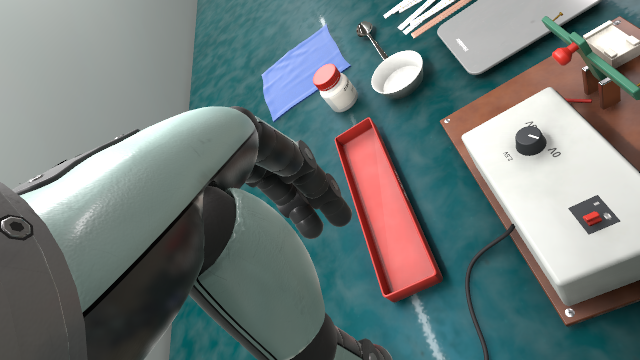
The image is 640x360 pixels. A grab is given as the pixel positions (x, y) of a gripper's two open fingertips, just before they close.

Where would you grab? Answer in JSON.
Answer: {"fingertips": [[507, 150], [556, 135]]}

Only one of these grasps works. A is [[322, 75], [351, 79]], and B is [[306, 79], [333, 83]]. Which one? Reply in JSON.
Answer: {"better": "A", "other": "finger_hits_object"}

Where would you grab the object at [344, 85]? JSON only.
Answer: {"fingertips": [[317, 98], [348, 72]]}

